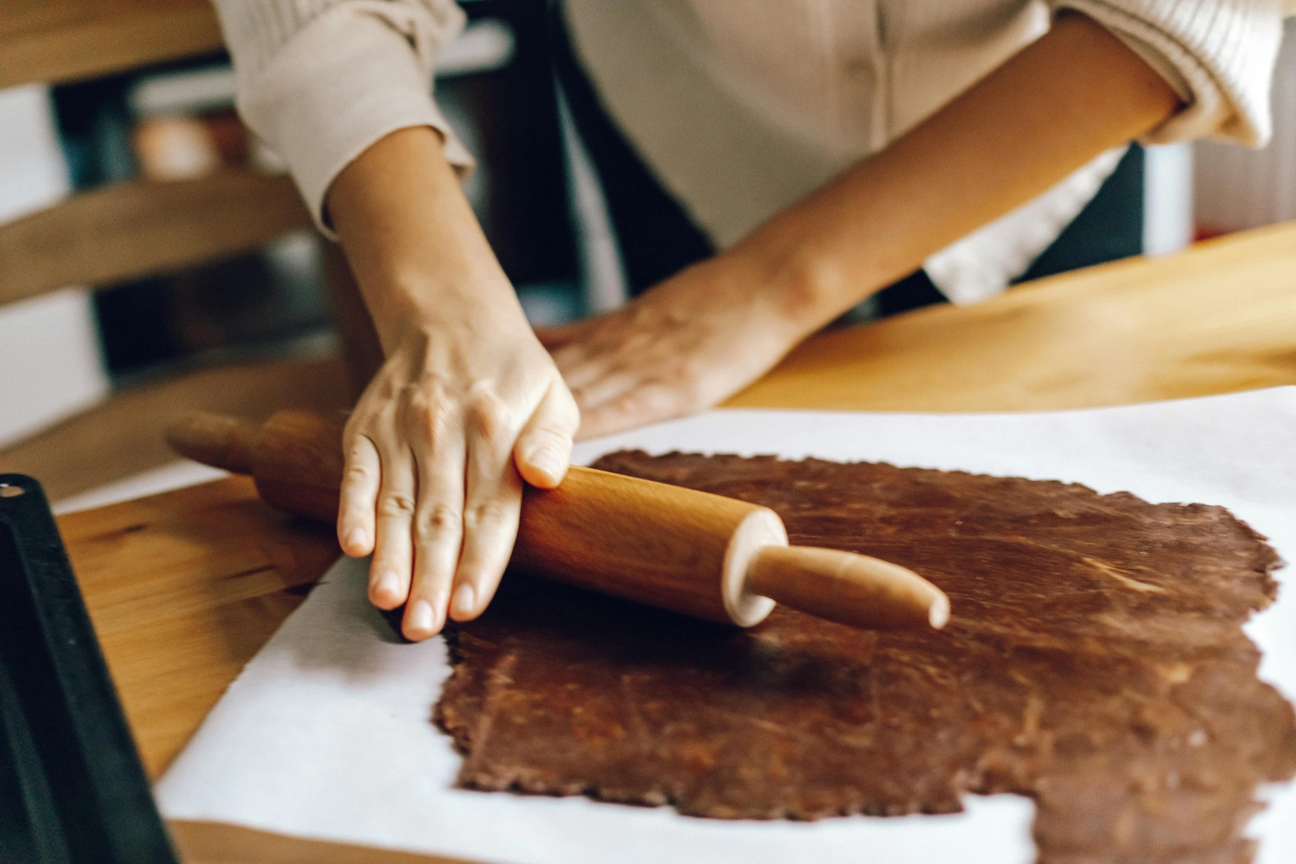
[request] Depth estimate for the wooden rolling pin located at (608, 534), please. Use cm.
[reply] about 72.7 cm
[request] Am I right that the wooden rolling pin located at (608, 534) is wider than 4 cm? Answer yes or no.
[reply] yes
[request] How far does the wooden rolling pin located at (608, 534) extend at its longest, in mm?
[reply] about 370 mm
